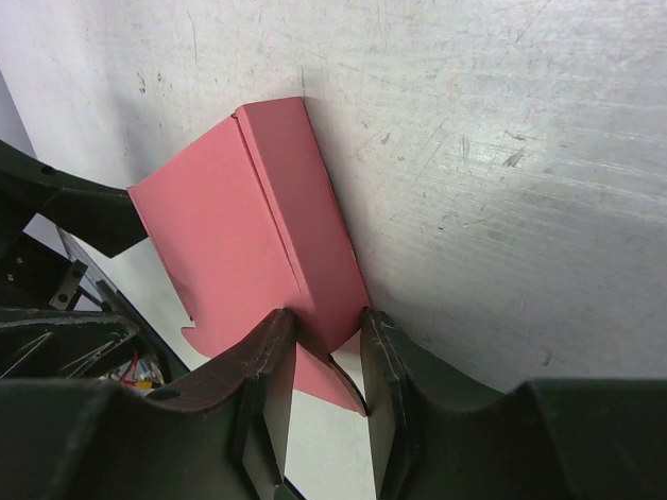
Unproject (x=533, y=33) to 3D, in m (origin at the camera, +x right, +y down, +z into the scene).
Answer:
(0.038, -0.041, 0.079)

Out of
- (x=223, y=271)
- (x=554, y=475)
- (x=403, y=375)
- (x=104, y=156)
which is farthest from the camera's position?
(x=104, y=156)

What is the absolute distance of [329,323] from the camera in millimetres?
136

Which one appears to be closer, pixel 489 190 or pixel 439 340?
pixel 489 190

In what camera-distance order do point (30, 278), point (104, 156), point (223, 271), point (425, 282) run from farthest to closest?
point (104, 156) → point (30, 278) → point (223, 271) → point (425, 282)

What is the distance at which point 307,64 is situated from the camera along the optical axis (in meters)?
0.127

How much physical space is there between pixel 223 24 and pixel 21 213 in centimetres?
18.4

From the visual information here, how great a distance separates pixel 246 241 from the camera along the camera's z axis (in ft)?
0.479

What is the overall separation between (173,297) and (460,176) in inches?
11.46

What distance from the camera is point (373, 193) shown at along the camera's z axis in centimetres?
12.7

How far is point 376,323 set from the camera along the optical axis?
12.3cm

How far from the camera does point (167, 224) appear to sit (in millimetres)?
198

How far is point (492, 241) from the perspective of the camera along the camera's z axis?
0.340ft

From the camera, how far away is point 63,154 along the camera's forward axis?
0.449 m

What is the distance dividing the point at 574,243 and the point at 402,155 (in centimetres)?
4.8

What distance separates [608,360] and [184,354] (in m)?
0.368

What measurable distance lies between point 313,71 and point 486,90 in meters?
0.057

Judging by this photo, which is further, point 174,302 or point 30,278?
point 174,302

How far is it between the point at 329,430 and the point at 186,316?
17.0 centimetres

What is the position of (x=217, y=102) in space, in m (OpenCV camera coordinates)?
(-0.048, -0.061, 0.173)

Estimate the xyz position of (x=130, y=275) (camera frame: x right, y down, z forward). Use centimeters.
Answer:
(-21.1, 2.7, 43.2)

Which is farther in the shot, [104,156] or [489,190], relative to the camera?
[104,156]

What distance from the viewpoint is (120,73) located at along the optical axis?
0.786ft
